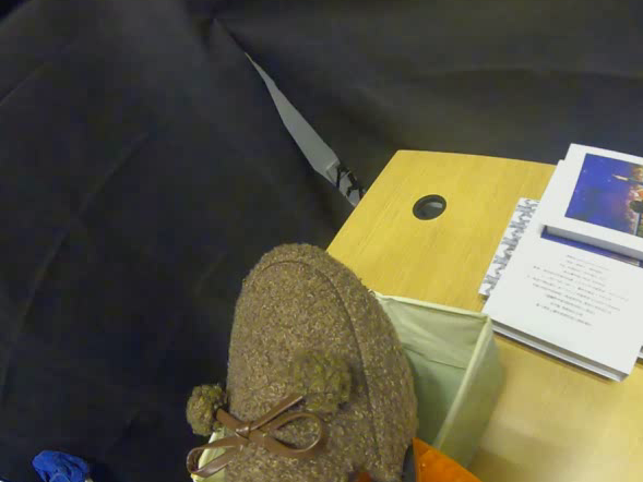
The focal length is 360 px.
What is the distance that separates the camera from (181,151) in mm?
792

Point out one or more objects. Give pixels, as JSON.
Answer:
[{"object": "matt cloth storage box", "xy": [455, 365]}]

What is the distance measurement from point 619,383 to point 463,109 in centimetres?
56.9

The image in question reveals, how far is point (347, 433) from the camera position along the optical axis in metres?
0.103

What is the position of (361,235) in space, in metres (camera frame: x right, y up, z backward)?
(0.071, 0.013, -0.638)

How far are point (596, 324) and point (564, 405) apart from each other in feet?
0.371

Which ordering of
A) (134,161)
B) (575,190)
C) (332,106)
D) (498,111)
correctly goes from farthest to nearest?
1. (332,106)
2. (134,161)
3. (498,111)
4. (575,190)

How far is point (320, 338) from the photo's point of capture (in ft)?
0.422

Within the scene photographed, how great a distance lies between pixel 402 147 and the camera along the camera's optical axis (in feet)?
2.585

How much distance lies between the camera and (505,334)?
33.1 cm

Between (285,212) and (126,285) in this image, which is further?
(285,212)

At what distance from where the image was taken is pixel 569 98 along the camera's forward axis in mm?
420

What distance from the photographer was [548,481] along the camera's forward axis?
0.734ft

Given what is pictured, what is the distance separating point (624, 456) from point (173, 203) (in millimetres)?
963

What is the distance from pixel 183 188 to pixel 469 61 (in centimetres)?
67.3

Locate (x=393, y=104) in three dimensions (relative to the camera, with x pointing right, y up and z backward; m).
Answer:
(0.132, 0.332, -0.688)

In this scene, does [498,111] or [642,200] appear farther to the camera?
[498,111]

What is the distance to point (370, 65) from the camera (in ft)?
2.075
